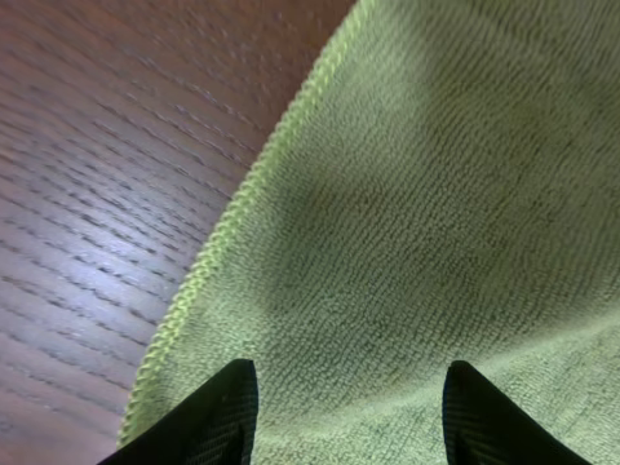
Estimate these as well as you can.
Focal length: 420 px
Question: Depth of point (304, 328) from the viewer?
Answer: 12.2 cm

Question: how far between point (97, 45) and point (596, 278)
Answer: 15.3 cm

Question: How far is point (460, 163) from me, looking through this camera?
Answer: 11.3 cm

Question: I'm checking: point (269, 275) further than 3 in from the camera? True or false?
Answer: True

